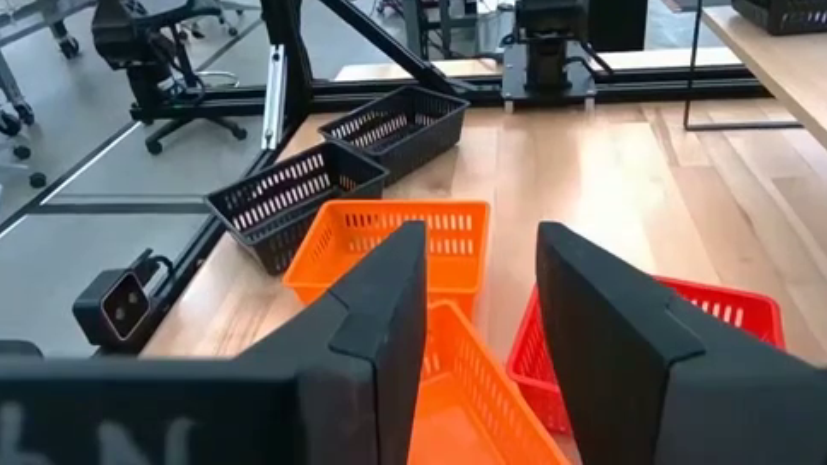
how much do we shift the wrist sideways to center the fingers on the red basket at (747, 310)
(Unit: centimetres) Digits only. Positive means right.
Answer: 19.9
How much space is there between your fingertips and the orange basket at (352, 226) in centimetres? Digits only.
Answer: 41.3
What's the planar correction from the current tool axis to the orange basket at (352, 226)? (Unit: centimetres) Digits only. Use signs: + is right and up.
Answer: (-8.2, -18.6)
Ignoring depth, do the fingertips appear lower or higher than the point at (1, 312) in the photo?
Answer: higher
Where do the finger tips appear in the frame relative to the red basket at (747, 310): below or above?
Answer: above
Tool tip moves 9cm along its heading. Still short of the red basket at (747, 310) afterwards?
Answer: yes
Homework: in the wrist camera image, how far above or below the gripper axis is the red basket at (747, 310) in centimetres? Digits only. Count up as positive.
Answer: -16.7
